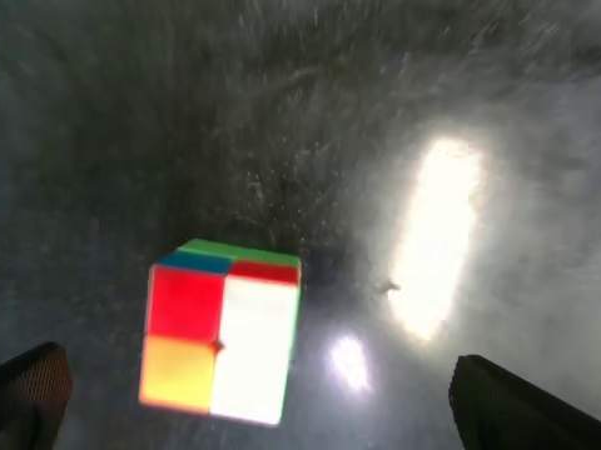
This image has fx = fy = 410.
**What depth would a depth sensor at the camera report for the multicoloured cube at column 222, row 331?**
5.3 in

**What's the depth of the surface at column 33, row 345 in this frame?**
7.3 in

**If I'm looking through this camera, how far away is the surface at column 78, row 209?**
7.0 in

